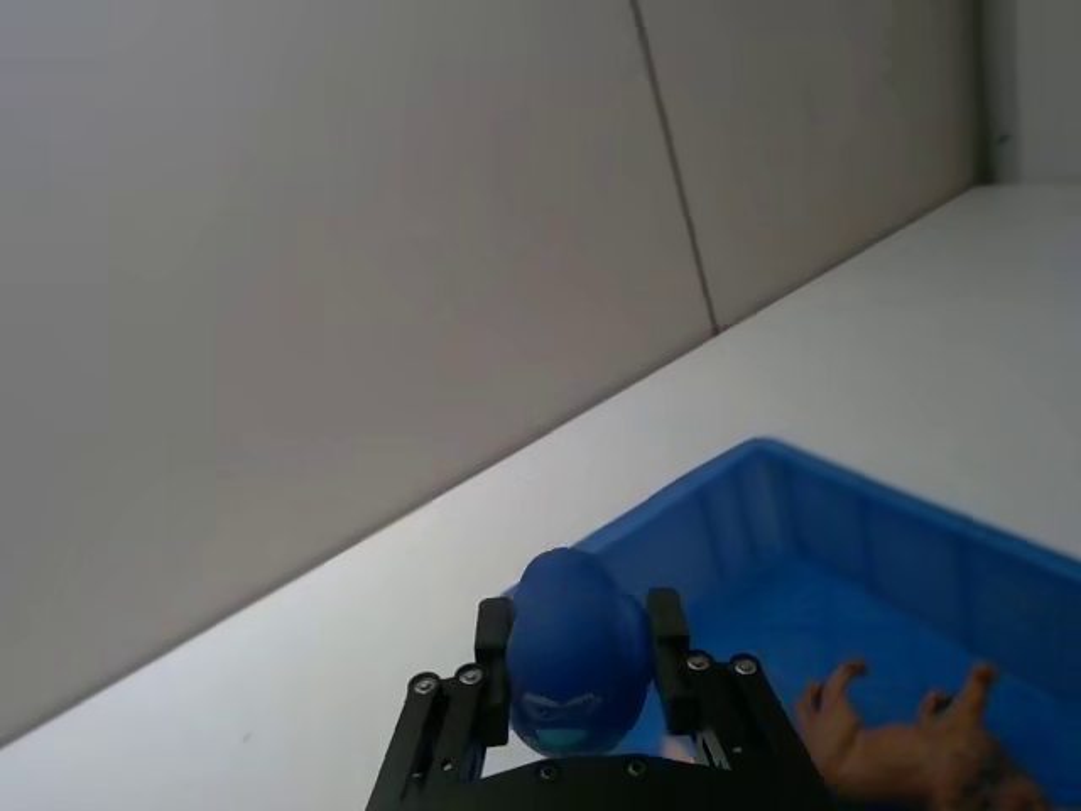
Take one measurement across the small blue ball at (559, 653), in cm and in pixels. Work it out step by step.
Physical size ≈ 3.6 cm
Opposite edges: (507, 653), (651, 653)
Size in the image = 651 - 507 = 144 px
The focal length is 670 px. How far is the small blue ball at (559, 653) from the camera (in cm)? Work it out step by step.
Depth = focal length * physical size / size in the image = 670 * 3.6 / 144 = 16.8 cm
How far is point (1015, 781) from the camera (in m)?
0.213
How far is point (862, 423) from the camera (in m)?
0.457
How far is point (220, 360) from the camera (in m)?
0.461
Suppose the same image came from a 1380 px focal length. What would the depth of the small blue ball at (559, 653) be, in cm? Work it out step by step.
Depth = focal length * physical size / size in the image = 1380 * 3.6 / 144 = 34.5 cm
